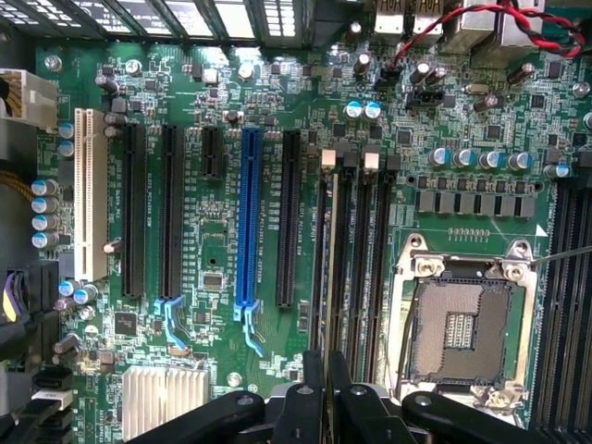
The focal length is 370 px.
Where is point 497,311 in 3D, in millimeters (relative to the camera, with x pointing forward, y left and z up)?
(194, -108, -46)

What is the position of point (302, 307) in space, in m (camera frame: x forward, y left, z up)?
(0.197, -0.004, -0.044)

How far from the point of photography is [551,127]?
0.610 feet

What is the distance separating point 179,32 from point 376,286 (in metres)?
0.162

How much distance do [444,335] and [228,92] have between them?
0.567 ft

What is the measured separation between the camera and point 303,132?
0.621ft

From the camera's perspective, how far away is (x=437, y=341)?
0.196m

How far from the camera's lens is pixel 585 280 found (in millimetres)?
191

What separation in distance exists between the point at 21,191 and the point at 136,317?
0.288ft

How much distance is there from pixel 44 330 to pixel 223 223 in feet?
0.354

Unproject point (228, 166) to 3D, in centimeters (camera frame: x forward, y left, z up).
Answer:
(19.1, 3.5, 3.2)

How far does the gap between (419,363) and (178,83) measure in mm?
196

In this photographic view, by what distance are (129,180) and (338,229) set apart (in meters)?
0.111

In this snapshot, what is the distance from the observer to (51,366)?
0.201 m

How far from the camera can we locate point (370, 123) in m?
0.188

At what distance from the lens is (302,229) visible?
193 millimetres

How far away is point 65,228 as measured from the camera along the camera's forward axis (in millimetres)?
194

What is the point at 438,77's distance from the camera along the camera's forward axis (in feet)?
0.573
